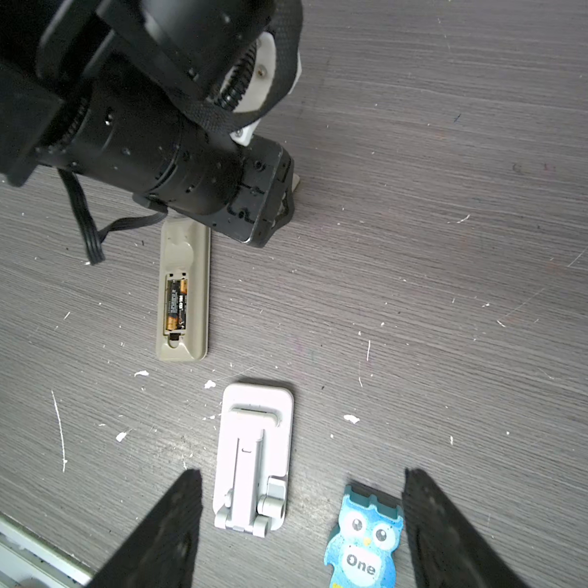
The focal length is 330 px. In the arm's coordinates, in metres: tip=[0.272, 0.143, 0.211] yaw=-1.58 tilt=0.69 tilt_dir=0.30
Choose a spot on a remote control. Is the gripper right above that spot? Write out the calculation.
Remote control: pixel (183, 349)
Where the gripper would land: (359, 402)
Offset right in the picture: about -0.157 m
Offset up in the picture: about 0.045 m
Picture right, in the arm's axes = (cos(yaw), sin(yaw)) = (cos(-1.58), sin(-1.58)) = (-0.009, -1.000)
Picture up, in the arm's axes = (-sin(yaw), cos(yaw)) = (1.000, -0.009)
Move = offset right * picture right + offset up * picture up = -0.157 * (-0.009, -1.000) + 0.045 * (1.000, -0.009) = (0.046, 0.157) m
New position = tip + move = (0.272, 0.143) + (0.046, 0.157) = (0.318, 0.300) m
Length of the move = sqrt(0.046^2 + 0.157^2) = 0.164 m
Lined up (within 0.02 m)? 0.164 >= 0.02, so no
